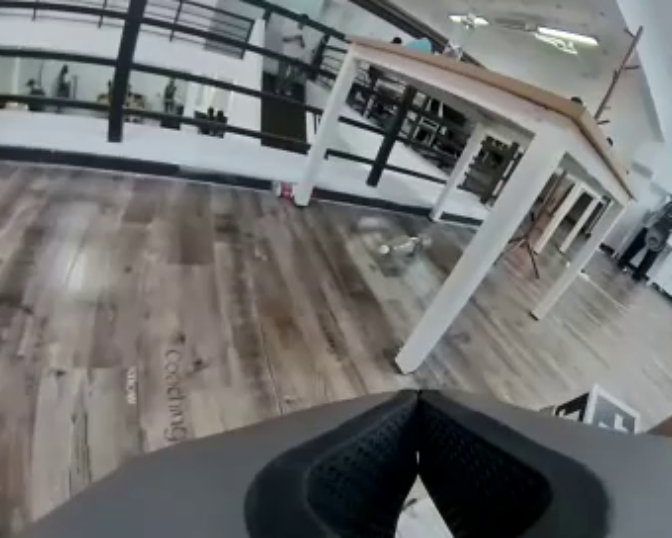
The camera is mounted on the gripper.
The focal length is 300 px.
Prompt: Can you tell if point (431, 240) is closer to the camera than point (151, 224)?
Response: No.

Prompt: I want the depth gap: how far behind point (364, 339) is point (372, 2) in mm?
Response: 166 millimeters.

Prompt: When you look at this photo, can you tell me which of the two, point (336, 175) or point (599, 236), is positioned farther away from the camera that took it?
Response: Point (336, 175).

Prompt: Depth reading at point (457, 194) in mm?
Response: 2172 millimeters.

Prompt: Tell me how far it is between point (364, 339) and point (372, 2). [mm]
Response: 1366 millimeters.

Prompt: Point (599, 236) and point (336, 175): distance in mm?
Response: 1363 millimeters.

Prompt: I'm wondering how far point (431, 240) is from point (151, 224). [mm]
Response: 1308 millimeters.

